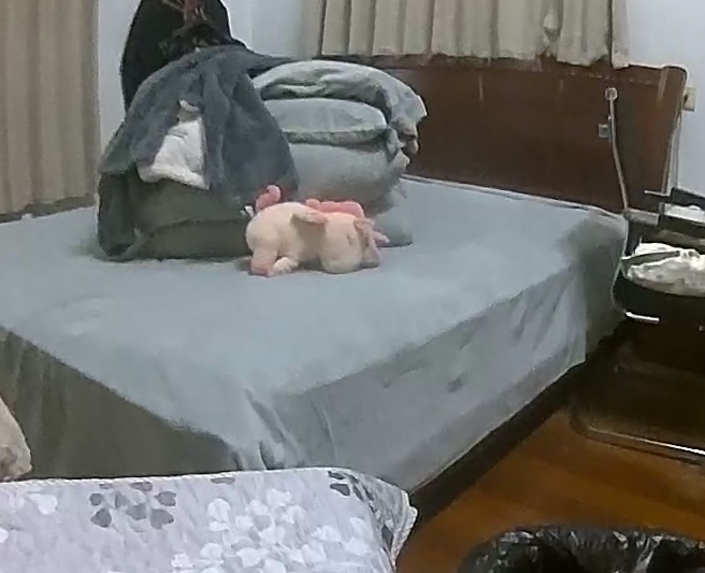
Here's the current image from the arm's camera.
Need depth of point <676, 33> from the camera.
217.6cm

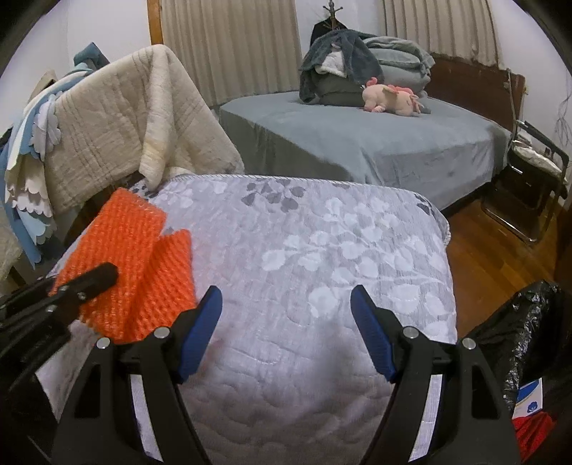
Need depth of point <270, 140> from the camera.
83.4cm

